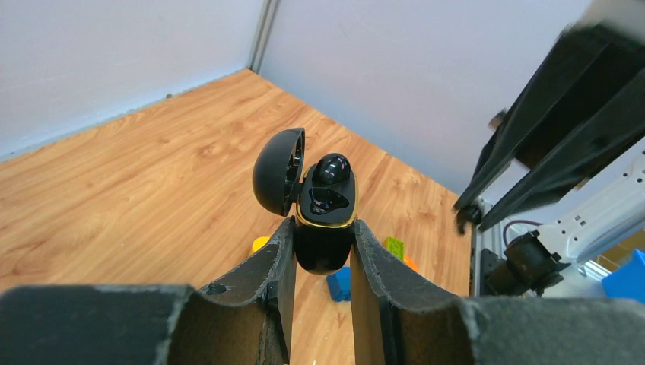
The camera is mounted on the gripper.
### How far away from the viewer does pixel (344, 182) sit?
roughly 123 millimeters

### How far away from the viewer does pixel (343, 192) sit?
roughly 120 millimeters

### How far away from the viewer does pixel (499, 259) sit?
roughly 702 millimeters

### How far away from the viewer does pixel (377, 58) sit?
roughly 817 millimeters

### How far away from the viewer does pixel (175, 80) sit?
roughly 688 millimeters

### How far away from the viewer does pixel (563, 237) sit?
roughly 517 millimeters

